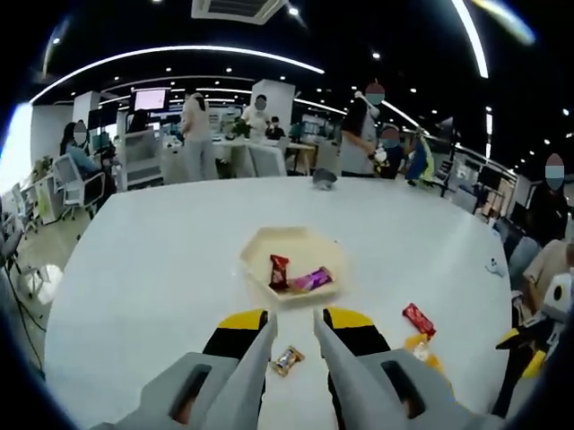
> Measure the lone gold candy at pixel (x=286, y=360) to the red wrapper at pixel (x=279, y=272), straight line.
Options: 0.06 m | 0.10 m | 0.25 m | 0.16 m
0.16 m
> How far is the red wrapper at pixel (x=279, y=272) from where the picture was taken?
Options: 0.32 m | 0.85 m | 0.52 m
0.32 m
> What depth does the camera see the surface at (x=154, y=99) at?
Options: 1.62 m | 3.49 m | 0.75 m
1.62 m
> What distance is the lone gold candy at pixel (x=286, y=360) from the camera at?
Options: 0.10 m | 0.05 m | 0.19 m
0.19 m
